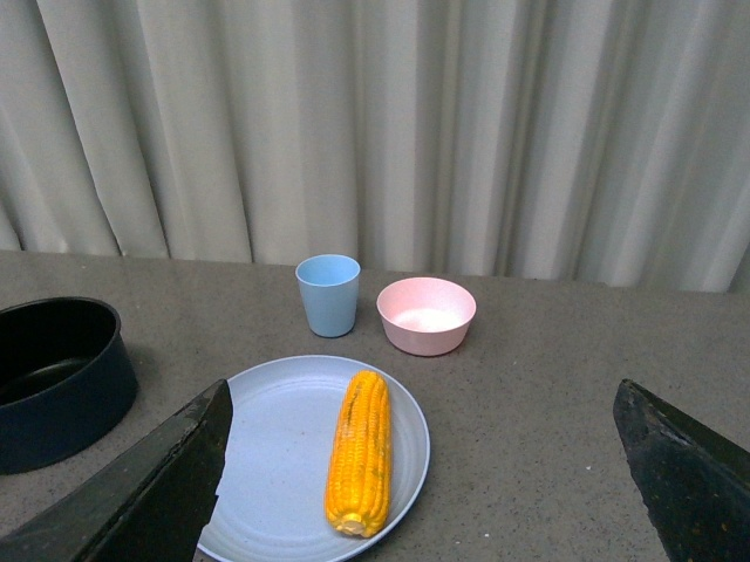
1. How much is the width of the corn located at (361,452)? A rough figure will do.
Roughly 2 inches.
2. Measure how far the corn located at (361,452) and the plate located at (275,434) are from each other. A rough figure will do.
Roughly 4 inches.
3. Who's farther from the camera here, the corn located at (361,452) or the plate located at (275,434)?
The plate.
